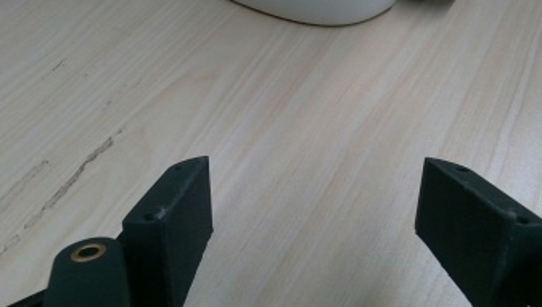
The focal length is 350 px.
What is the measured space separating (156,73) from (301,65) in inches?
3.58

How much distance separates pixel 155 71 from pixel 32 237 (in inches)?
4.47

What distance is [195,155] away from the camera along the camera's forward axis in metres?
0.187

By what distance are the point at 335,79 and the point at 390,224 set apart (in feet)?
0.290

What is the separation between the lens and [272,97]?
7.83 inches

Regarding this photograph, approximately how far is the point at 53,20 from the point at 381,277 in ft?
0.940

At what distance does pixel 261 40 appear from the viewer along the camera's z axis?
0.733 ft

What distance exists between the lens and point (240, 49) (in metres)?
0.223

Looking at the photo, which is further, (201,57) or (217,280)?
(201,57)

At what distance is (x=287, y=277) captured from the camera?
14.8cm

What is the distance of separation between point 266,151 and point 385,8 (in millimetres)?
121

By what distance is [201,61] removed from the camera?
0.726 feet

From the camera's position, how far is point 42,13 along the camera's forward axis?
0.901 ft

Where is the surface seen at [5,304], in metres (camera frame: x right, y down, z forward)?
(-0.119, 0.068, 0.160)

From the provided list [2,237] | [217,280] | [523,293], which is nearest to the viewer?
[523,293]

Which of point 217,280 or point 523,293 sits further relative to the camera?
point 217,280

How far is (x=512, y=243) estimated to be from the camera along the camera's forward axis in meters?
0.068

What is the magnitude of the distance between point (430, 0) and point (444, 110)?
0.287ft

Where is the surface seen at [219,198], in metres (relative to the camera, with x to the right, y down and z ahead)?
(-0.025, 0.022, 0.171)

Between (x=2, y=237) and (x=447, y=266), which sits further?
(x=2, y=237)

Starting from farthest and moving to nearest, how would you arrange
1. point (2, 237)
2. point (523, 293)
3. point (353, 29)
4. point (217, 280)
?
1. point (353, 29)
2. point (2, 237)
3. point (217, 280)
4. point (523, 293)

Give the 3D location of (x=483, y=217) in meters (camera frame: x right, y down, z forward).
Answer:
(0.047, 0.014, 0.076)

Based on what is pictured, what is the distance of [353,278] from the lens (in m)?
0.143
